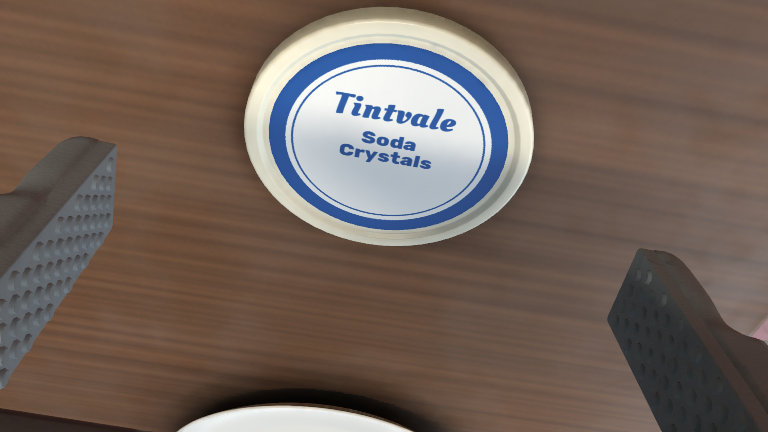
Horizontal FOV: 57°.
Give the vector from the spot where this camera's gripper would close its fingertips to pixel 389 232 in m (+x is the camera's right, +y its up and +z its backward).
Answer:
(0.003, -0.003, -0.152)

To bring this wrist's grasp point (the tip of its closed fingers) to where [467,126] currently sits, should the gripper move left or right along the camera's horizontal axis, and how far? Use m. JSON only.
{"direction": "right", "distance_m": 0.032}

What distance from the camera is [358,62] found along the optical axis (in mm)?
245

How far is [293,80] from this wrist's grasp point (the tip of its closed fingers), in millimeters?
117

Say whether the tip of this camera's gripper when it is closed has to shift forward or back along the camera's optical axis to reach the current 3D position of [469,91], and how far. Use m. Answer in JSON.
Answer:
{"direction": "forward", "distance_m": 0.097}

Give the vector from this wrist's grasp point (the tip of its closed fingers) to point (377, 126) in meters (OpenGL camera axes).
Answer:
(-0.001, 0.038, -0.111)

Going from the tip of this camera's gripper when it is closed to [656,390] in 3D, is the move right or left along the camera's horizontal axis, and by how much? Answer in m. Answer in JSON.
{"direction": "right", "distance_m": 0.053}

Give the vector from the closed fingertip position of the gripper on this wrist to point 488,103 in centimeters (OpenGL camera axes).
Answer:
(3.8, 4.5, -10.0)

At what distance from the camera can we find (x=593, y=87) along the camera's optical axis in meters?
0.254

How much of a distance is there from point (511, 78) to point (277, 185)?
0.340ft

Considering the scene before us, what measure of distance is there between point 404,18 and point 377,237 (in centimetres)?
10.5

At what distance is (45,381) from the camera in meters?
0.430

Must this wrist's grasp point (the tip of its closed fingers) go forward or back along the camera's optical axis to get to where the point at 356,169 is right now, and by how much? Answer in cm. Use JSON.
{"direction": "forward", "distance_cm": 12.7}

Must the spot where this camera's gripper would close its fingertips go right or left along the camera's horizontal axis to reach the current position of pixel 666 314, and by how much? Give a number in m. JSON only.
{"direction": "right", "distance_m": 0.056}

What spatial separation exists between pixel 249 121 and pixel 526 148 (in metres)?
0.104

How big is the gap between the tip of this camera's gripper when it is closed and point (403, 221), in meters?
0.147

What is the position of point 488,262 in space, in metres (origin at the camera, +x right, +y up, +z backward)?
(0.048, -0.021, -0.325)

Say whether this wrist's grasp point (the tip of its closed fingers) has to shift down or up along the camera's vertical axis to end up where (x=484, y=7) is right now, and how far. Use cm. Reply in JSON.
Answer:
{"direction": "up", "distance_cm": 7.4}

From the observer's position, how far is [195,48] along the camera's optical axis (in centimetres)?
25.4

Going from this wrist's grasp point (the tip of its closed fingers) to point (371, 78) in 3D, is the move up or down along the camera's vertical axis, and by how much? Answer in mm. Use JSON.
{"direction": "up", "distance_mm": 53}
